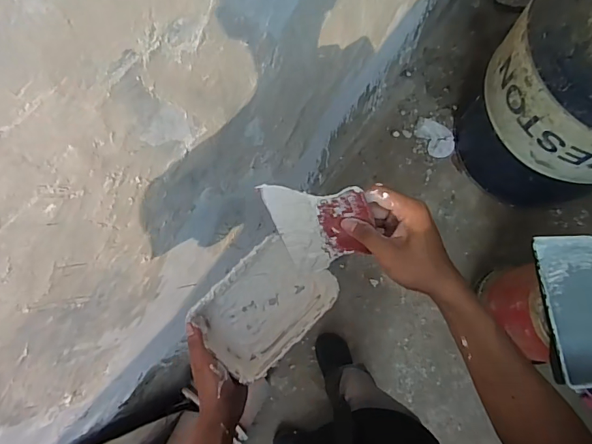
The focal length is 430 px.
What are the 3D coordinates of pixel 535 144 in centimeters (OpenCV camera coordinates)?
(69.3, -22.4, 121.6)

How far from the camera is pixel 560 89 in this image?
102.6cm

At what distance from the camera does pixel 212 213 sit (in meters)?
0.880

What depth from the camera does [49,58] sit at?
364mm

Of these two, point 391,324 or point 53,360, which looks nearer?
point 53,360

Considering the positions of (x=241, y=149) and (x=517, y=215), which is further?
(x=517, y=215)

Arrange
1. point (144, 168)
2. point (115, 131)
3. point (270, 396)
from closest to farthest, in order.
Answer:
point (115, 131)
point (144, 168)
point (270, 396)

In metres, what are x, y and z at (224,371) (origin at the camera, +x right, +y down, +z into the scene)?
(-0.086, 0.181, 0.535)

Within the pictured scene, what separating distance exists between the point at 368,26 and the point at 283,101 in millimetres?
343

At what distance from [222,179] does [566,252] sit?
902mm

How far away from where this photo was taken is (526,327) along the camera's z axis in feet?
3.740

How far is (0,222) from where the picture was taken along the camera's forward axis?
427mm

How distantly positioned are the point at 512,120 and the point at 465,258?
1.894 feet

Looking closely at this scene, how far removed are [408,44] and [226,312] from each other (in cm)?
127.2

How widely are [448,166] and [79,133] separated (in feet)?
4.897

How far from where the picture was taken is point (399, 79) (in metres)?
1.714

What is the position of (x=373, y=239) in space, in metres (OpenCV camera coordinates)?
(0.075, 0.017, 0.413)

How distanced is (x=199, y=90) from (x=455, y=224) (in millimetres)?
1302

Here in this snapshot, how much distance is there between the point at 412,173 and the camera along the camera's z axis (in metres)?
1.697

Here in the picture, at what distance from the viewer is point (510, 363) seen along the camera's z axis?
39.3 cm

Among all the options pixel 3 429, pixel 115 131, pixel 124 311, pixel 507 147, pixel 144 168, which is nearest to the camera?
pixel 115 131

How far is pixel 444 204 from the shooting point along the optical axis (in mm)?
1673

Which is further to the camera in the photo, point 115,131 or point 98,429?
point 98,429
